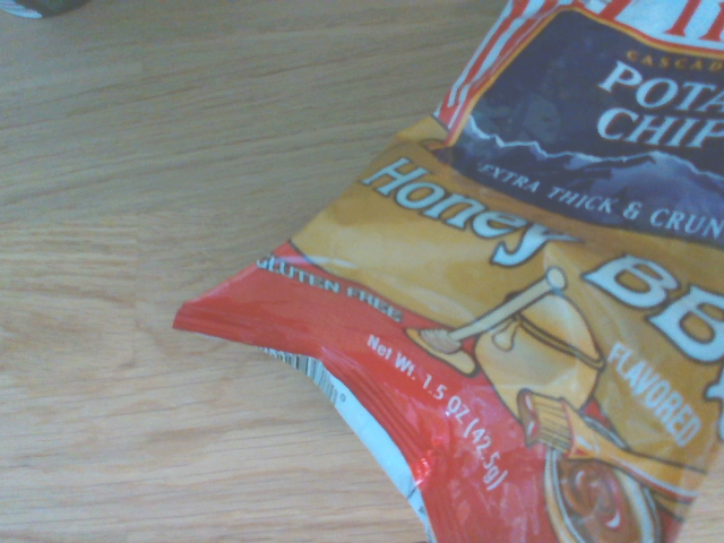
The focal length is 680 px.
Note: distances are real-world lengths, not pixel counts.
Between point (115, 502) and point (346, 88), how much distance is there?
14.8cm

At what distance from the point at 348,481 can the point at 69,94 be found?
0.162 meters

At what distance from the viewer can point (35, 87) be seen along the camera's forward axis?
0.804ft

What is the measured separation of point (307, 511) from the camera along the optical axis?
205mm

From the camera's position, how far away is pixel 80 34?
24.4cm

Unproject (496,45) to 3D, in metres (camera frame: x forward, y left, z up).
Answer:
(0.206, -0.040, 0.066)

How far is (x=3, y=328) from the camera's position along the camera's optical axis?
0.231 m

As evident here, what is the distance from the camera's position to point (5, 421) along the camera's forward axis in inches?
8.92

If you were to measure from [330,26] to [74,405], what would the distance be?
0.148m

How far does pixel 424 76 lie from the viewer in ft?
0.703

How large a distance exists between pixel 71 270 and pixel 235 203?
0.198 feet

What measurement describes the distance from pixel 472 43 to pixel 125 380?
0.497 ft

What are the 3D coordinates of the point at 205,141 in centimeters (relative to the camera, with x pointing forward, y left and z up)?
(22.7, 5.2, 4.1)

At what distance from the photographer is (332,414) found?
20.4cm

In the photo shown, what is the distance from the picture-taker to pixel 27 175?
9.42 inches

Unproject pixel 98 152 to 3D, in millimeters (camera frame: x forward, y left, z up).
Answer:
(234, 90, 38)

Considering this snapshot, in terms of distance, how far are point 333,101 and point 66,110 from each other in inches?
3.77

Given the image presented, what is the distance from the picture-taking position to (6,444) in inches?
8.88
